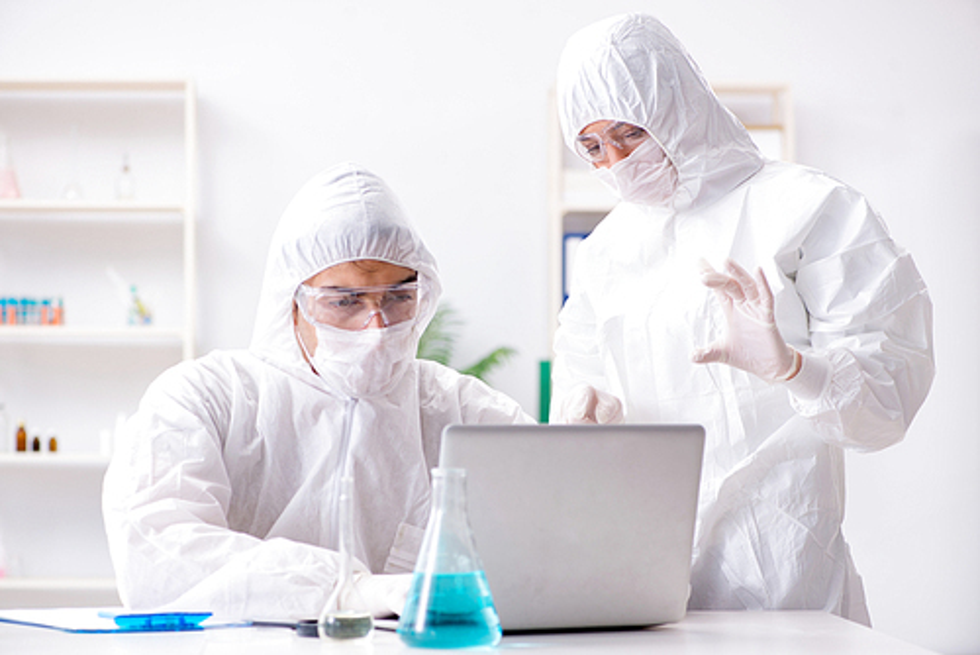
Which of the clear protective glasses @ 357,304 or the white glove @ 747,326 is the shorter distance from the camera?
The white glove.

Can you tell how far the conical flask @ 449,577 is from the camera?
4.8 feet.

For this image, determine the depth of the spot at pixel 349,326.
6.9 feet.

